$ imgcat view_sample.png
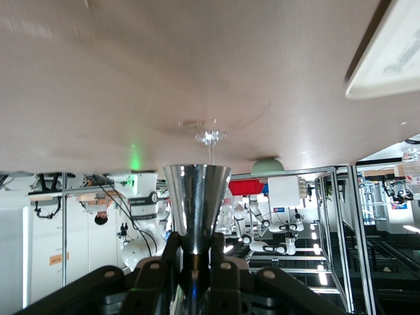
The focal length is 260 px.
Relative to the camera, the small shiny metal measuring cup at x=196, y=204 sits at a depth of 13 centimeters.
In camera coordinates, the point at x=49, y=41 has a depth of 18 centimeters.
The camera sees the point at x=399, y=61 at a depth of 25 centimeters.
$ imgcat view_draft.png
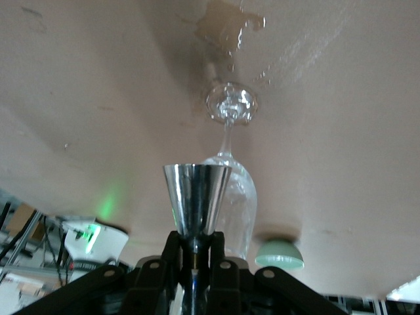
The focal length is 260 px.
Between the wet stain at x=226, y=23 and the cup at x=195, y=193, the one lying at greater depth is the wet stain.
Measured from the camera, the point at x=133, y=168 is 51 centimeters away.
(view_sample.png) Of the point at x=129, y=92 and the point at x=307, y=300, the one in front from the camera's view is the point at x=307, y=300.
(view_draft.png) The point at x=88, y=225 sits 79 centimeters from the camera.
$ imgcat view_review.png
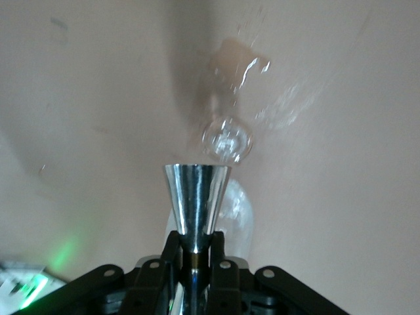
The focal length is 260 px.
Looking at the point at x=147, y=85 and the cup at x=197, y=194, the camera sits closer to the cup at x=197, y=194.
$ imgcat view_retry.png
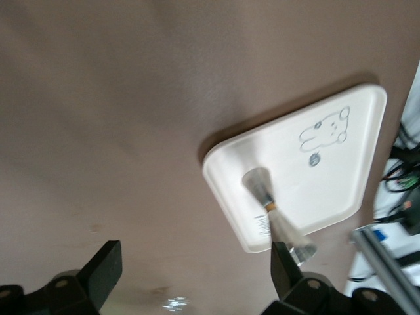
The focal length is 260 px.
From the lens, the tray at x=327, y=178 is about 39 centimeters away.
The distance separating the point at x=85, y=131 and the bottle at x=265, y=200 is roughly 23 centimeters.
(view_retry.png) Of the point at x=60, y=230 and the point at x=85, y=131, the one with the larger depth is the point at x=60, y=230.
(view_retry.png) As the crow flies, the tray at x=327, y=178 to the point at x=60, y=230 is 38 centimeters.
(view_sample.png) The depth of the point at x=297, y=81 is 29 centimeters.
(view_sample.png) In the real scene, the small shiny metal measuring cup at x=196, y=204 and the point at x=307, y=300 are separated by 6 centimeters, point to point.
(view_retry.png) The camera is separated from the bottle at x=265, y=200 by 34 centimeters.
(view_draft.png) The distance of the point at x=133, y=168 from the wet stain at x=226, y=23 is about 34 centimeters.
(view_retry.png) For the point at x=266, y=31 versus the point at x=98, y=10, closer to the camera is the point at x=98, y=10.
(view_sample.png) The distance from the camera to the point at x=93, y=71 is 23 centimeters.
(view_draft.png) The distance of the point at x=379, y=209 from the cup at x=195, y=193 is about 51 centimeters.
